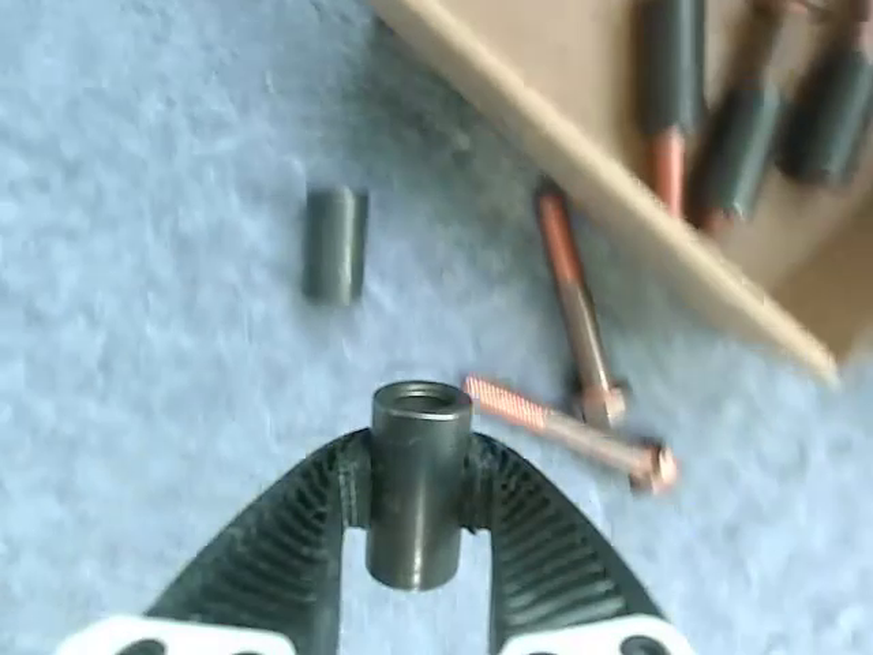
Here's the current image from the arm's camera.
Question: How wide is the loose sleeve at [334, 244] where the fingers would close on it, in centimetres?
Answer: About 1.9 centimetres

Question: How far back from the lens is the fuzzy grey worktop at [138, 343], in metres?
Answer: About 0.195 metres

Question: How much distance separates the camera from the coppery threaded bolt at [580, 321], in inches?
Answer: About 7.4 inches

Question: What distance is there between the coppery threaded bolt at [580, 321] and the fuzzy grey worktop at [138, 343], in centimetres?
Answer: About 13.9 centimetres

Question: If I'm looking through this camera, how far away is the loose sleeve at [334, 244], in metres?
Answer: About 0.176 metres

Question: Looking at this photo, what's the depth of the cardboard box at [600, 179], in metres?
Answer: About 0.141 metres

